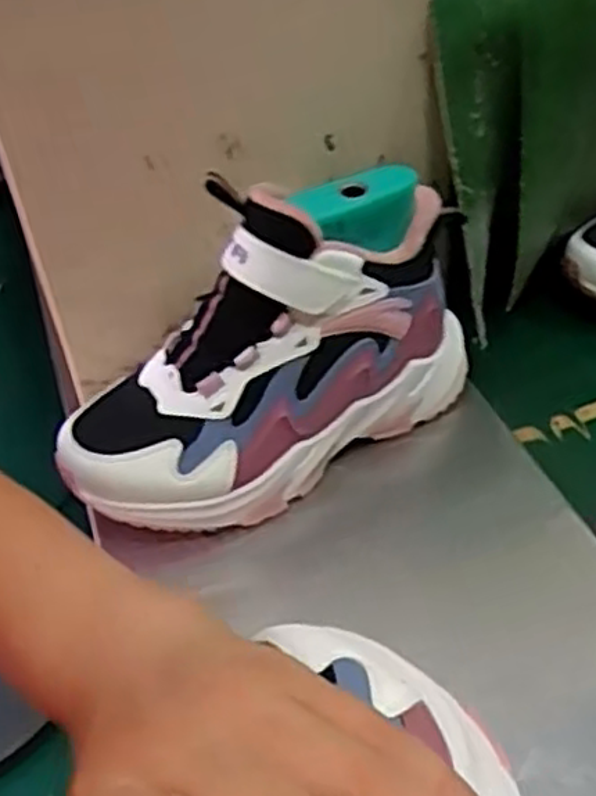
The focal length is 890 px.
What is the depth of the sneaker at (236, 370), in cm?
46.8
